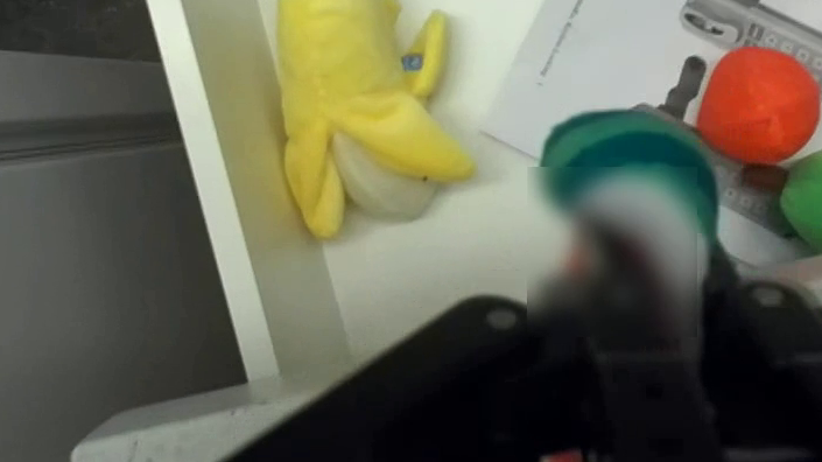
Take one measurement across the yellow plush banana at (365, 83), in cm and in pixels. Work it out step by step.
Physical span: about 7.1 cm
Edge pixels: (282, 100), (441, 69)
Span in pixels = sqrt((441 - 282)^2 + (100 - 69)^2) = 162 px
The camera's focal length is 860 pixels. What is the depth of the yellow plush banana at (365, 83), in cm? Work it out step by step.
Depth = focal length * physical span / span in pixels = 860 * 7.1 / 162 = 37.7 cm
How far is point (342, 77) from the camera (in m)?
0.35
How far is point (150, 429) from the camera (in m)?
0.24
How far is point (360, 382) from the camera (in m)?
0.11
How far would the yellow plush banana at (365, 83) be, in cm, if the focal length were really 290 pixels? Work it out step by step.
Depth = focal length * physical span / span in pixels = 290 * 7.1 / 162 = 12.7 cm
